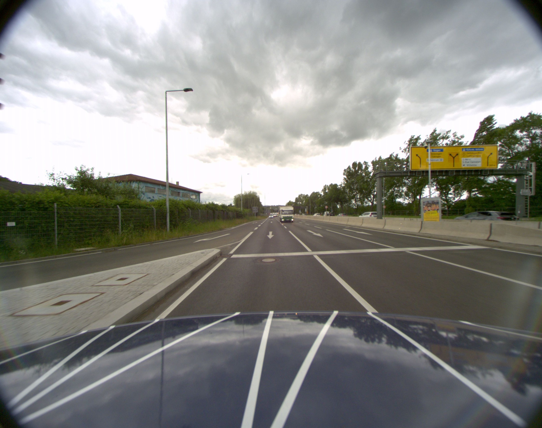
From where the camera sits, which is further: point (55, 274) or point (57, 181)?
point (57, 181)

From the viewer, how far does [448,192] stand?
1420 inches

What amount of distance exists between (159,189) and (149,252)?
127ft

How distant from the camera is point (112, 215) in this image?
11471mm

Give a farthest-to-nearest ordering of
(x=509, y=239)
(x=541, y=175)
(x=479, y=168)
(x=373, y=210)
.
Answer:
(x=373, y=210) > (x=541, y=175) > (x=479, y=168) > (x=509, y=239)

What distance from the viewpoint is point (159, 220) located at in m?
14.4

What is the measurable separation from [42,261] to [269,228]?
17.0 metres

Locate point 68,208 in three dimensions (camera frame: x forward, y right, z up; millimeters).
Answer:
(10029, -10713, 397)

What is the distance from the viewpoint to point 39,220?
9184 millimetres

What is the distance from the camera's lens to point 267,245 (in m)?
10.1

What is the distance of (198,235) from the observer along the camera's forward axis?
52.4 ft

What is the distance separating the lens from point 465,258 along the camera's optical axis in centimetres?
703

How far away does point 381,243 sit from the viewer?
435 inches

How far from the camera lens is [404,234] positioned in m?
13.0

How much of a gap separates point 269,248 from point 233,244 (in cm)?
210

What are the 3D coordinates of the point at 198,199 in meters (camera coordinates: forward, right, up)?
(57.19, -22.19, 4.92)

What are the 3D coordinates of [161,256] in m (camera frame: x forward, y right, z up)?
(8.46, -4.91, -1.81)

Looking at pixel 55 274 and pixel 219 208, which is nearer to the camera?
pixel 55 274

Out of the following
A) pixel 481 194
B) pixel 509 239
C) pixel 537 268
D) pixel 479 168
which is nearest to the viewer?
pixel 537 268

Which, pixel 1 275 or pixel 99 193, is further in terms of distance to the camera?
pixel 99 193

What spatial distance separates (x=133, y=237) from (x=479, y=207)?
45431mm

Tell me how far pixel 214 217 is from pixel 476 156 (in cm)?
3056

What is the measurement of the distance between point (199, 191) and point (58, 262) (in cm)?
5128
